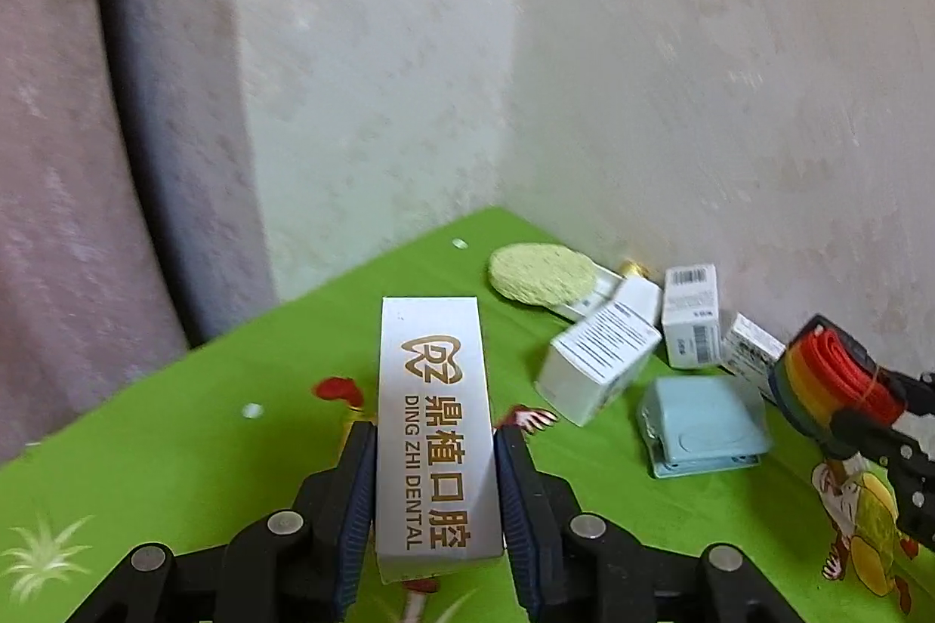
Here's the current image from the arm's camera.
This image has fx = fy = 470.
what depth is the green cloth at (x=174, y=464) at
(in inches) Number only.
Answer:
8.6
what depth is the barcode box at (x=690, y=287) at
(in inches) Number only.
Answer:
11.4
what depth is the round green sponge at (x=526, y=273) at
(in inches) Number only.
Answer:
12.8
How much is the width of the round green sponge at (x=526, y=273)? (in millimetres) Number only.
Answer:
78
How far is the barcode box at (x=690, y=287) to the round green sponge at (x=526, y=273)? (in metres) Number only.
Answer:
0.119
